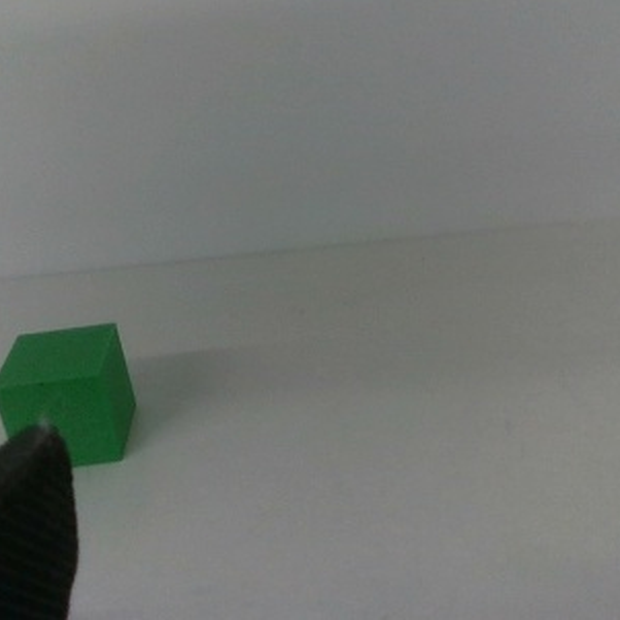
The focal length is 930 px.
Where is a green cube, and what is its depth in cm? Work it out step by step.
Pixel: (64, 396)
Edge pixels: (55, 330), (73, 463)
Span in the image = √((73 - 55)² + (463 - 330)²) = 134 px
Real span ≈ 6.8 cm
Distance from the camera = focal length · real span / span in the image = 930 · 6.8 / 134 = 47.2 cm
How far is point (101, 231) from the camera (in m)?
0.643
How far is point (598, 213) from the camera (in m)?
0.632
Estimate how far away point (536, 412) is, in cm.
44.2
